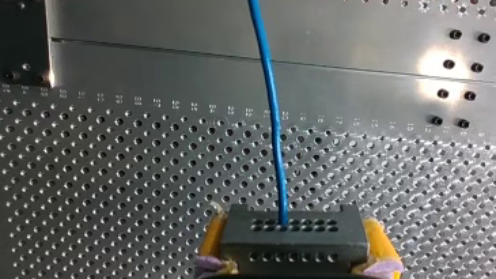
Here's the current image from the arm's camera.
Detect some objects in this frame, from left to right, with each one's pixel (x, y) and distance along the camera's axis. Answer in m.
black screw: [11, 76]; 0.431 m
black screw: [41, 78]; 0.430 m

